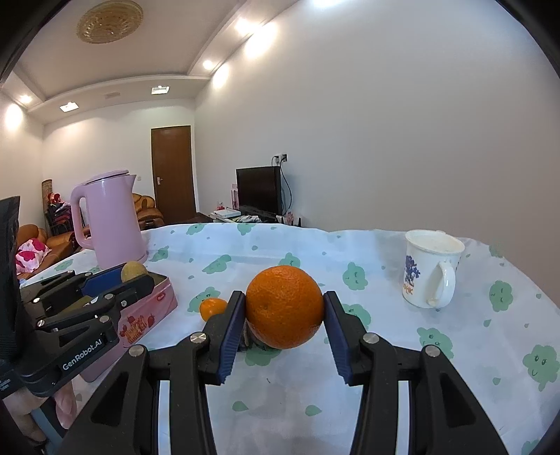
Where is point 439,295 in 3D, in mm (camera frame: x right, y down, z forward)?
(207, 72, 223)

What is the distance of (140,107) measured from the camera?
300.9 centimetres

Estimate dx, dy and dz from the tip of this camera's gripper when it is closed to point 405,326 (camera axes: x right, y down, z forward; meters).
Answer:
(0.156, 0.074, 0.100)

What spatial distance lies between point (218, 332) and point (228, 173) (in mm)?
3019

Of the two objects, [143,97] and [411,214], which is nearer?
[411,214]

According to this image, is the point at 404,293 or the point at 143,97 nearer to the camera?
the point at 404,293

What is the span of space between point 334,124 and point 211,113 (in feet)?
8.45

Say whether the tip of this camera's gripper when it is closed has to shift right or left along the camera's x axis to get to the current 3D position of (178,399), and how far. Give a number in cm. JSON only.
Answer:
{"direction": "left", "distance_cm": 3.1}

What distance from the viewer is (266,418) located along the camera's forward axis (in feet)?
0.44

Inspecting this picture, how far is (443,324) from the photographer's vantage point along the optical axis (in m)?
0.21

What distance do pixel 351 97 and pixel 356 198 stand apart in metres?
0.73

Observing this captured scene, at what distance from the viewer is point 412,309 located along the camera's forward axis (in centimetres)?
26.0

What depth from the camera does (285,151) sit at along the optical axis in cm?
184.2

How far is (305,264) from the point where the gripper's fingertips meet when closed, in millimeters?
274

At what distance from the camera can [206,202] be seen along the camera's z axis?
380.0 centimetres

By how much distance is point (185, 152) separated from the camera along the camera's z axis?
388.8 cm

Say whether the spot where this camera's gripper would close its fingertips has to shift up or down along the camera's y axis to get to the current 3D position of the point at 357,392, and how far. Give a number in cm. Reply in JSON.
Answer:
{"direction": "down", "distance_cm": 10.1}

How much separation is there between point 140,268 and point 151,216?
3.54 meters

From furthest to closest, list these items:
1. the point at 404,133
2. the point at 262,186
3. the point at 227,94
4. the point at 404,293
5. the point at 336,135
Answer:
1. the point at 227,94
2. the point at 262,186
3. the point at 336,135
4. the point at 404,133
5. the point at 404,293

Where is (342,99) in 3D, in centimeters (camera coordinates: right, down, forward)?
(41.9, -100.3, 124.7)

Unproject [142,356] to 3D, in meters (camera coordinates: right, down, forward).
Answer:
(-0.051, 0.042, 0.058)

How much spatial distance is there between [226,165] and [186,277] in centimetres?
275.5

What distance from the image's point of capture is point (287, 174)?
1891 millimetres

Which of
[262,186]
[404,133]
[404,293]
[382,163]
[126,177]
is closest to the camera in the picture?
[404,293]

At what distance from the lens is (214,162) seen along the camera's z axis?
316.2 cm

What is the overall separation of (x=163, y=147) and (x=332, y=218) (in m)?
3.85

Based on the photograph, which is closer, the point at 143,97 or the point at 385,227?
the point at 385,227
